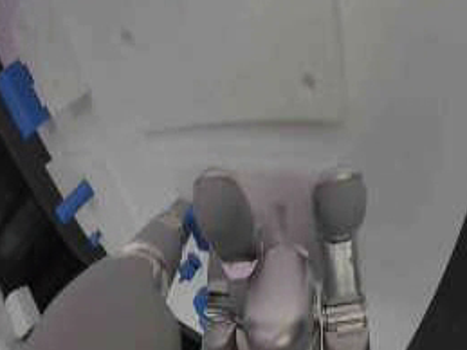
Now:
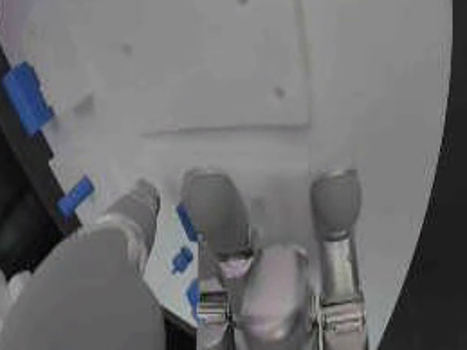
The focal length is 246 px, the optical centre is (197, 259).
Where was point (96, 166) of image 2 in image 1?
[96, 169]
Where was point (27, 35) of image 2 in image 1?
[21, 31]
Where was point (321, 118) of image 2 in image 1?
[354, 113]
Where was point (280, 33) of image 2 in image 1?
[311, 13]
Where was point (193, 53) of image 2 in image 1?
[205, 37]
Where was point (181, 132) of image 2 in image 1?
[189, 130]
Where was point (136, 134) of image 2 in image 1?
[138, 133]
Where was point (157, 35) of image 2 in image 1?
[163, 18]
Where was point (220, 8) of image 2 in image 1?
out of view
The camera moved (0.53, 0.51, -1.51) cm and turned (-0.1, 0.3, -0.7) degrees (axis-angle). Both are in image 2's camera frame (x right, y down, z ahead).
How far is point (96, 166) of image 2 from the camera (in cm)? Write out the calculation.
Match in image 1: (96, 169)
Lens distortion: too large to triangulate
Estimated depth: about 20.8 cm
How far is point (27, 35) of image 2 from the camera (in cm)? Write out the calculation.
Match in image 1: (21, 31)
Lens distortion: too large to triangulate
Estimated depth: about 16.2 cm
